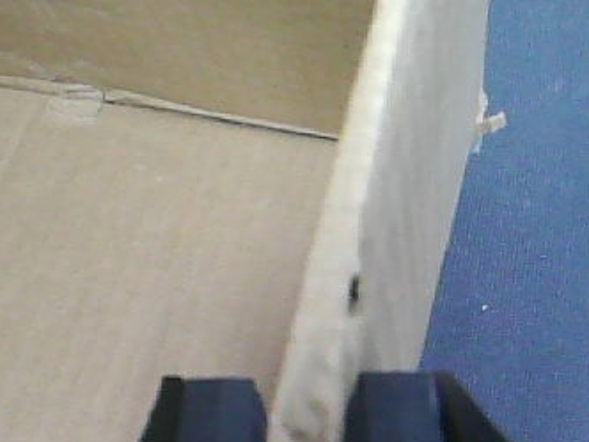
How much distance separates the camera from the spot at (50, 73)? 35.3 centimeters
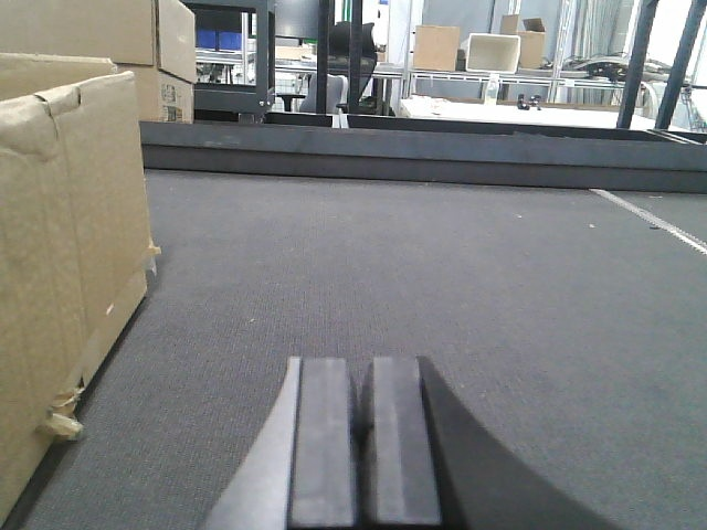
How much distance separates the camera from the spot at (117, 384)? 37.9 centimeters
